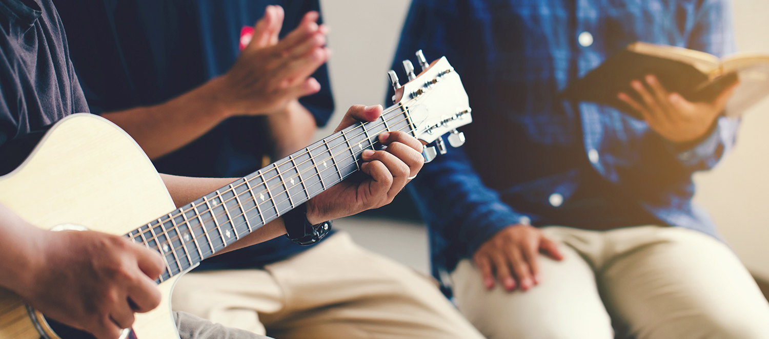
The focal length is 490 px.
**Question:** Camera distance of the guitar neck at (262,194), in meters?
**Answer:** Approx. 0.666m.

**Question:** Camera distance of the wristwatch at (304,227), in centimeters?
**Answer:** Approx. 76.1cm.

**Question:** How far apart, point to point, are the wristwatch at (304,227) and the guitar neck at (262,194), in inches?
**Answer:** Approx. 4.6in.

